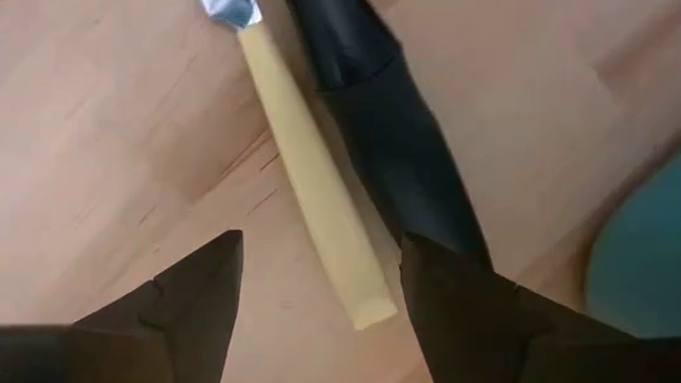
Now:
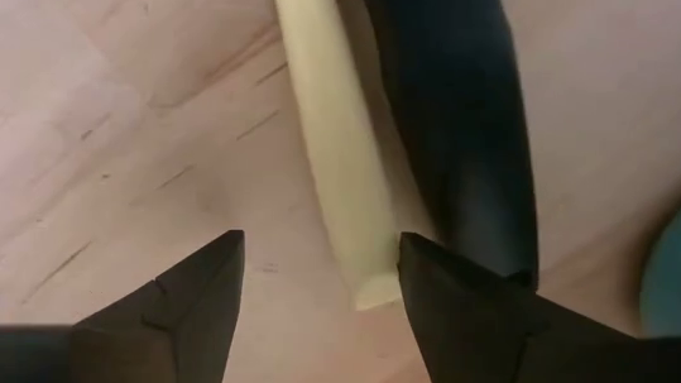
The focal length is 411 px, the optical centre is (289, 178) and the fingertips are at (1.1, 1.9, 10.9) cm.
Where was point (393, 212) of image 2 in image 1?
[373, 257]
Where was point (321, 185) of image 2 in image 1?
[314, 231]
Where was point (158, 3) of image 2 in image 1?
[183, 122]
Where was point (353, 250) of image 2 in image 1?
[347, 282]
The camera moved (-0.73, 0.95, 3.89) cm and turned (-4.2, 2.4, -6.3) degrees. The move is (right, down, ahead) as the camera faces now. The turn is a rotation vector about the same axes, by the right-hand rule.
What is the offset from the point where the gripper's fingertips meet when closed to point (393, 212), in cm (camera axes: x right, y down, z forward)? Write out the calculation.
In image 1: (373, 257)
Lens distortion: small
Without the rotation = (373, 257) rotated by (4.2, -2.4, 6.3) degrees = (347, 233)
Parallax in x = 347 - 393 = -46 px
Pixels from centre = 347 - 289 = 58 px
Depth = (focal length × move right - pixels from centre × move ahead) / parallax = (411 × (-0.73) - 58 × 3.89) / (-46) = (-300.03 - 225.62) / (-46) = -525.65 / (-46) = 11.4 cm
Right of the camera = (x - centre x) × depth / focal length = (393 - 289) × 11.4 / 411 = 2.9 cm
Down from the camera = (y - centre y) × depth / focal length = (212 - 178) × 11.4 / 411 = 0.9 cm
Offset = (right, down, depth) - fingertips = (2.9, 0.9, 11.4) - (1.1, 1.9, 10.9) = (1.8, -1.0, 0.5) cm
Would the fingertips close on that exact spot? maybe
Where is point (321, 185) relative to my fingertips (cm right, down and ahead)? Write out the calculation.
In image 1: (314, 231)
Lens distortion: small
Without the rotation = (314, 231) rotated by (4.2, -2.4, 6.3) degrees = (292, 202)
Parallax in x = 292 - 321 = -29 px
Pixels from centre = 292 - 289 = 3 px
Depth = (focal length × move right - pixels from centre × move ahead) / parallax = (411 × (-0.73) - 3 × 3.89) / (-29) = (-300.03 - 11.67) / (-29) = -311.7 / (-29) = 10.7 cm
Right of the camera = (x - centre x) × depth / focal length = (321 - 289) × 10.7 / 411 = 0.8 cm
Down from the camera = (y - centre y) × depth / focal length = (185 - 178) × 10.7 / 411 = 0.2 cm
Offset = (right, down, depth) - fingertips = (0.8, 0.2, 10.7) - (1.1, 1.9, 10.9) = (-0.3, -1.7, -0.2) cm
Would the fingertips close on that exact spot? maybe
